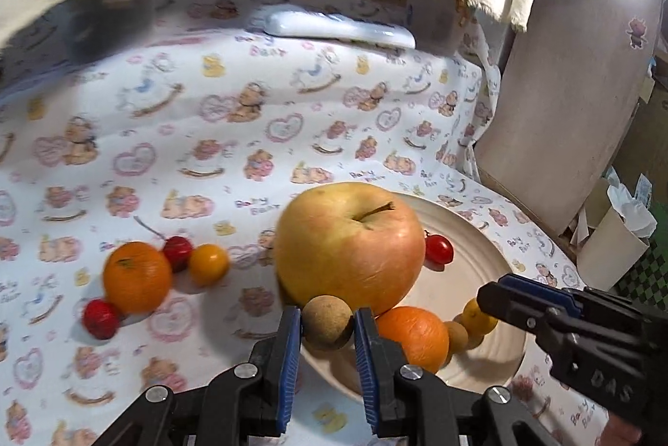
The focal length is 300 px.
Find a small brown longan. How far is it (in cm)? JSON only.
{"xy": [328, 328], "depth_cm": 11.6}
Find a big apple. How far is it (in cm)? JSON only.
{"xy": [350, 244], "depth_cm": 13.8}
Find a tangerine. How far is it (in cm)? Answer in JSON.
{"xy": [136, 276], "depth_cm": 15.4}
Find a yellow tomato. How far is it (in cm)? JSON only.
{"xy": [207, 264], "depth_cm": 18.6}
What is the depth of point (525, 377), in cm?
17.4
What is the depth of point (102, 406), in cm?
12.0
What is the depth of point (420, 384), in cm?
7.2
